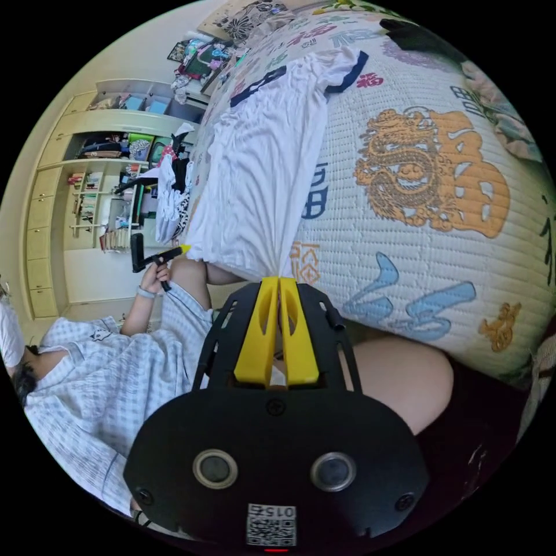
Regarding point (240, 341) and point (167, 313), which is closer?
point (240, 341)

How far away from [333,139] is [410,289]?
0.207 m

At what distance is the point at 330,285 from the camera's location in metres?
0.191

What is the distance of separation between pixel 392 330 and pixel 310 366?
0.146 meters

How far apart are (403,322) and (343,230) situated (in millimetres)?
120

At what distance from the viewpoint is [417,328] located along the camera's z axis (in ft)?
0.404

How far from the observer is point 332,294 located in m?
0.193

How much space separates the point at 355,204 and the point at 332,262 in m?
0.072

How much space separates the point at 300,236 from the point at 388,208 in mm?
116

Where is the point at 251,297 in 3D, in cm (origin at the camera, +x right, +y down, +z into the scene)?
(-1.5, 0.9, 9.9)

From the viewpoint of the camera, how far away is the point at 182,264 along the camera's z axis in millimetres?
545

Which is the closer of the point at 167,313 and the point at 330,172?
the point at 330,172

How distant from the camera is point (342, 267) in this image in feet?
0.577

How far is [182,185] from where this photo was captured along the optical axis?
597 mm

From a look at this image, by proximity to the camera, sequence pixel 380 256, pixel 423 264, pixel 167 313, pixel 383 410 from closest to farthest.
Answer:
pixel 383 410
pixel 423 264
pixel 380 256
pixel 167 313

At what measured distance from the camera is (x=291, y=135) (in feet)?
0.661

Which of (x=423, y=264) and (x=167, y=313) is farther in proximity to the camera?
(x=167, y=313)

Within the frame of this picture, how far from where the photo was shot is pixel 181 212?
0.620 meters

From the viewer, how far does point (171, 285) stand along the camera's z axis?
49.7 centimetres

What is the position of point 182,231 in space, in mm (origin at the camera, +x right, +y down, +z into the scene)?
(-420, -229, 643)

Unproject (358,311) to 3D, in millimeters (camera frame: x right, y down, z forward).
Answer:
(96, 34, 175)

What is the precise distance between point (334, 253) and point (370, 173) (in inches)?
4.07

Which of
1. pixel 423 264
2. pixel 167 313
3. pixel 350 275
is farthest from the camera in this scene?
pixel 167 313
